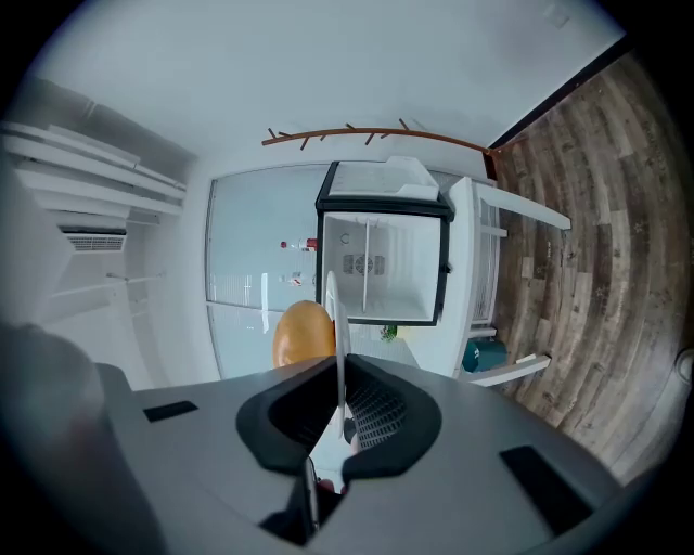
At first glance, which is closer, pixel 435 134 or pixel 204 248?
pixel 435 134

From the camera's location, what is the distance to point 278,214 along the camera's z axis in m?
1.058

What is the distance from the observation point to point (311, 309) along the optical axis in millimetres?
133

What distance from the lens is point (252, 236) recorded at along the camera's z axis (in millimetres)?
1085

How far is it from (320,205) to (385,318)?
0.447m

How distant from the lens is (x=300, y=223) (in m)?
1.057

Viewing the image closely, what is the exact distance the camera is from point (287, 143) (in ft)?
3.219

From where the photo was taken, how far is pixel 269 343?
3.808 feet

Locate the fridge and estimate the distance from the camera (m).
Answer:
[383,266], 0.743 m

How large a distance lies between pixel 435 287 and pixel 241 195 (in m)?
1.399

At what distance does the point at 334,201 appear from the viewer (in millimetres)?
496

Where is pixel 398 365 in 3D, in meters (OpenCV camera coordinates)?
(0.031, 0.055, 0.089)

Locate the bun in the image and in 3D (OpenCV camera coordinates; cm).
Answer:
[301,334], at (-3.6, 4.8, 12.6)

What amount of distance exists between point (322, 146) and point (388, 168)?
2.117 ft

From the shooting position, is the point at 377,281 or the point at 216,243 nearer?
the point at 377,281

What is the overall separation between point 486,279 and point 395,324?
0.963 meters

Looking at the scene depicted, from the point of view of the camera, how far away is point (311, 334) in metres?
0.127

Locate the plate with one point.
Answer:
(341,325)

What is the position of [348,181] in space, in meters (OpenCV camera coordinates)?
(0.009, -0.357, 0.576)

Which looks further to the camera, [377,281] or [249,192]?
[249,192]
